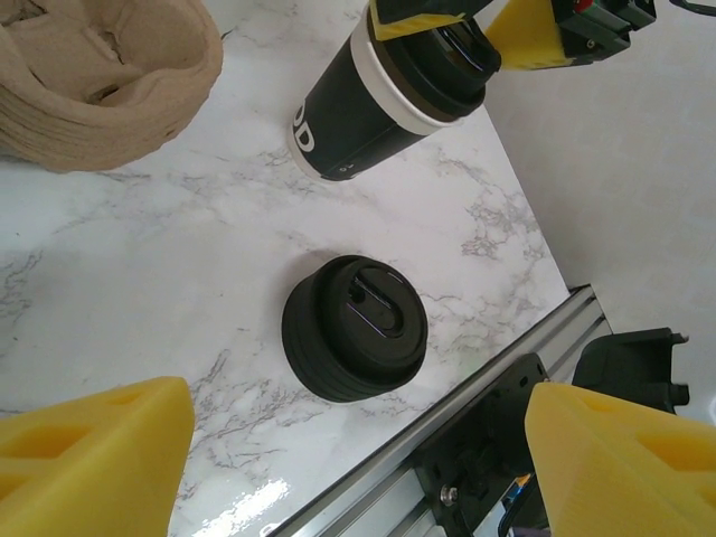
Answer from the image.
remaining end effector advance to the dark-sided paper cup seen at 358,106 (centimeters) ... 21
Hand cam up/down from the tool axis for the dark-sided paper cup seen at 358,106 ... up
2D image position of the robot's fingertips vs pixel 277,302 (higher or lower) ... lower
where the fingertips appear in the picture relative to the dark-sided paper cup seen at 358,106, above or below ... below
